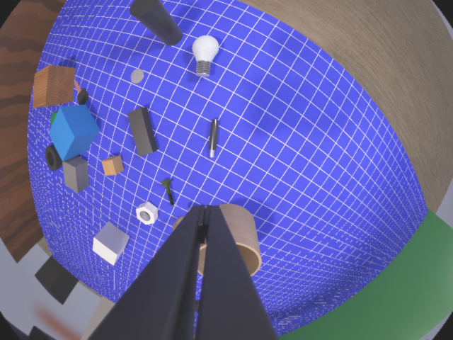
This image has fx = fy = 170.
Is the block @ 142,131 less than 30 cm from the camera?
yes
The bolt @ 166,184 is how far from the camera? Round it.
22 cm
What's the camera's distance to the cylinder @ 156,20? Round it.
10 cm
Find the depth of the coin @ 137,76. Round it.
18 cm
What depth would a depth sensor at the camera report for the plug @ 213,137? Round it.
20 cm
